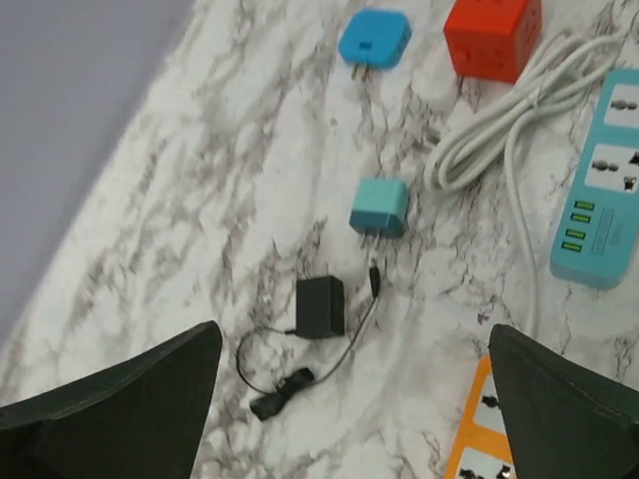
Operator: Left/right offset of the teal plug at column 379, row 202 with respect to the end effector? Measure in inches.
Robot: 0.4 in right
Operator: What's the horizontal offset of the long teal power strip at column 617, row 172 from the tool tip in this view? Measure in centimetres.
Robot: 17.6 cm right
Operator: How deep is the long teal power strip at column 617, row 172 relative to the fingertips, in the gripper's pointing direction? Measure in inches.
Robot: 6.9 in
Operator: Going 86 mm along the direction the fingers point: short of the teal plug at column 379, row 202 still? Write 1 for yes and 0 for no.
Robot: 1
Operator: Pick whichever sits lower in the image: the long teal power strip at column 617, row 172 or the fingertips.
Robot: the fingertips
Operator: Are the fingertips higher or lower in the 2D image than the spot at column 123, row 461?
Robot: higher
